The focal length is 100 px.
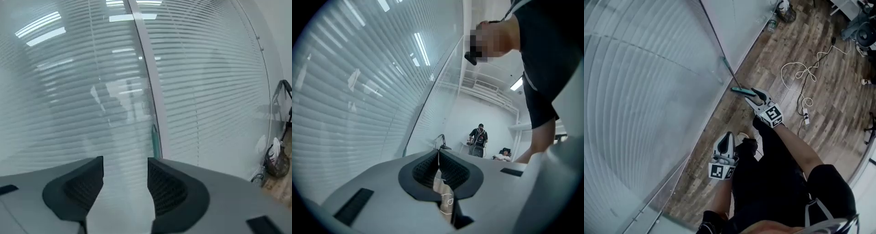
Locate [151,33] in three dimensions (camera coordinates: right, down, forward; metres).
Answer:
(0.031, -0.278, 0.287)

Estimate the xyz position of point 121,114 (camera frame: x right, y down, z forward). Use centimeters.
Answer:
(-7.4, -0.7, 31.4)

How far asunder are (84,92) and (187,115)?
352mm

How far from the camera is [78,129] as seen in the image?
0.928ft

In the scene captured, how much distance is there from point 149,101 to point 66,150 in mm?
327

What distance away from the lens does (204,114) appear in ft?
1.268

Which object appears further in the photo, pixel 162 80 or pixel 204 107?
pixel 204 107

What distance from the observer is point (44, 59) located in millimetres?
206

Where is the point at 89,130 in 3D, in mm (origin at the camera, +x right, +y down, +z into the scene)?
(-177, 46, 294)

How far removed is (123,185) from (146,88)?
367mm

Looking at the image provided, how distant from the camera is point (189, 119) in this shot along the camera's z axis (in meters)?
0.369

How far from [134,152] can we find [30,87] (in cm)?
43.5

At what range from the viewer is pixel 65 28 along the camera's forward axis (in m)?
0.208

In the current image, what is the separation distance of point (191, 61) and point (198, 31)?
159 mm

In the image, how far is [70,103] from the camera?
0.860 feet

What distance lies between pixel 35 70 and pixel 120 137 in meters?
0.384

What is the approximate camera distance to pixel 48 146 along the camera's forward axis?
0.258 meters

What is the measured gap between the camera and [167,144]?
1.176 ft

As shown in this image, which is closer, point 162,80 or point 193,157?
point 162,80

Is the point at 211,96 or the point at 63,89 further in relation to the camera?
the point at 211,96

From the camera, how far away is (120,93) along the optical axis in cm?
30.2
